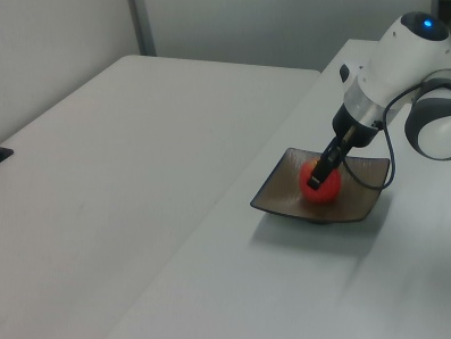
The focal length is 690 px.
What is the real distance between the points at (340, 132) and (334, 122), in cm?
2.2
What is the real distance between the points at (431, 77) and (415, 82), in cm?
2.4
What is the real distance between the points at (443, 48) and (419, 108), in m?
0.094
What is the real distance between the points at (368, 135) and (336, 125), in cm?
5.4
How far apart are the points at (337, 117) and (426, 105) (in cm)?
19.4
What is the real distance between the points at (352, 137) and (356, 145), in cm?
1.9
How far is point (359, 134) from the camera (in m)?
1.110
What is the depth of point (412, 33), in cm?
96.8
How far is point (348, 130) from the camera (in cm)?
111.0
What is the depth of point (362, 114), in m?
1.071
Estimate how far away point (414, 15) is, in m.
0.991
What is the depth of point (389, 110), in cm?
106.1
